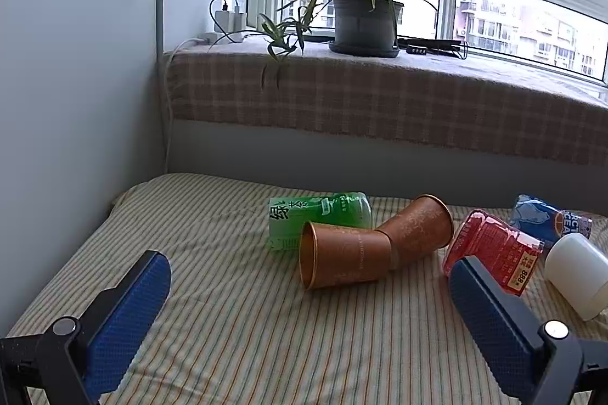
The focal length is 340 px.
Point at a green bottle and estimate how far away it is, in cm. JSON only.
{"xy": [347, 208], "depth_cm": 37.6}
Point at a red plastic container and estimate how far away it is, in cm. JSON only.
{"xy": [508, 253], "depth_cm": 28.4}
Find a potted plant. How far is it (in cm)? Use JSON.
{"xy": [367, 12], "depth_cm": 59.3}
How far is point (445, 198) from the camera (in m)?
0.60
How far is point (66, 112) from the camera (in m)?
0.38
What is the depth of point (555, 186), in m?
0.56
